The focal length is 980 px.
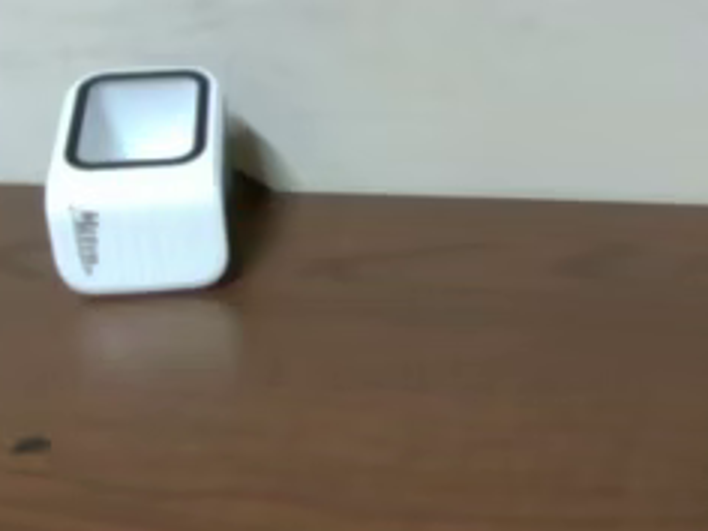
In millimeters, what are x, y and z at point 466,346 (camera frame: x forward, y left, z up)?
(457, -54, -38)

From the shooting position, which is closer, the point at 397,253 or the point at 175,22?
the point at 397,253

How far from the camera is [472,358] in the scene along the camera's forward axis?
0.45 meters

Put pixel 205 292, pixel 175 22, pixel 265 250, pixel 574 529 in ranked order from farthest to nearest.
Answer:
pixel 175 22, pixel 265 250, pixel 205 292, pixel 574 529

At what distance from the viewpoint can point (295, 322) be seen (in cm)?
48.9

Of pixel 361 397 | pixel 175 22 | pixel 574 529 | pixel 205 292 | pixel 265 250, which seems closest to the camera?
pixel 574 529

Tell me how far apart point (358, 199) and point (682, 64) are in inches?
8.31

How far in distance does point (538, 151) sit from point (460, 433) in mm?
250

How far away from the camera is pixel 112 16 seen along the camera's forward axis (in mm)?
615

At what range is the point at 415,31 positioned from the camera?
22.69 inches

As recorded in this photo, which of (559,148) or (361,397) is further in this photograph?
(559,148)

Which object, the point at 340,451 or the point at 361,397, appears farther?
the point at 361,397

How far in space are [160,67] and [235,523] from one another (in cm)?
34.7

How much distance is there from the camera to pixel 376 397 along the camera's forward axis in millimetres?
424

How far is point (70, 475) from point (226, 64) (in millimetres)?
301

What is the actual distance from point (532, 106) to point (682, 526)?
0.31 meters

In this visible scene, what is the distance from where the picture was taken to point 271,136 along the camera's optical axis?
2.060ft

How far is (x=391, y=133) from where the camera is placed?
609mm

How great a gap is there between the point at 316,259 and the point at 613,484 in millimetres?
240

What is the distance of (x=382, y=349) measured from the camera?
460 mm

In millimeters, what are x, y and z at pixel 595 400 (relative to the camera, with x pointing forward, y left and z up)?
(411, -105, -58)

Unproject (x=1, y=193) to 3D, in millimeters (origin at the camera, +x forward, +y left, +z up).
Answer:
(665, 224, 45)

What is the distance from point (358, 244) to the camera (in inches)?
22.13
